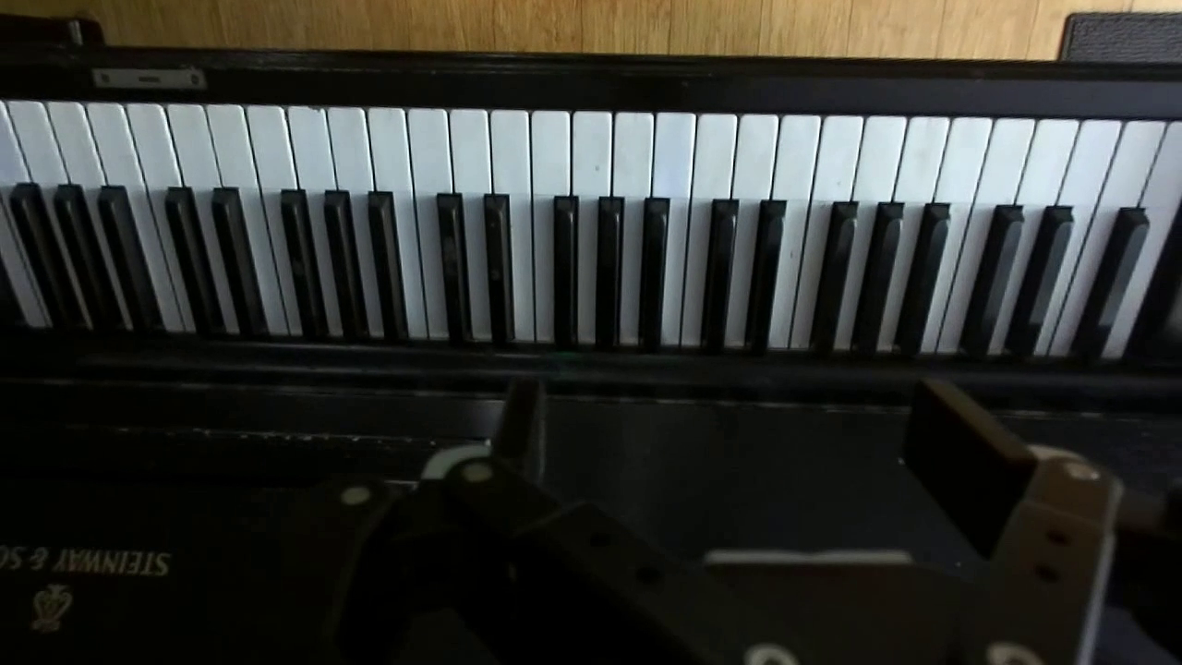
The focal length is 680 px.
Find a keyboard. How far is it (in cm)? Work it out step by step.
Position in the image: (757, 206)
Endpoints: (587, 349), (592, 57)
Apparent size = √((592 − 587)² + (349 − 57)²) = 292 px
Real size ≈ 17.9 cm
Distance = focal length × real size / apparent size = 680 × 17.9 / 292 = 41.7 cm
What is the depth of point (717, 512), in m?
0.352
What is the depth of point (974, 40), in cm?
101.2
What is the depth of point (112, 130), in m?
0.401
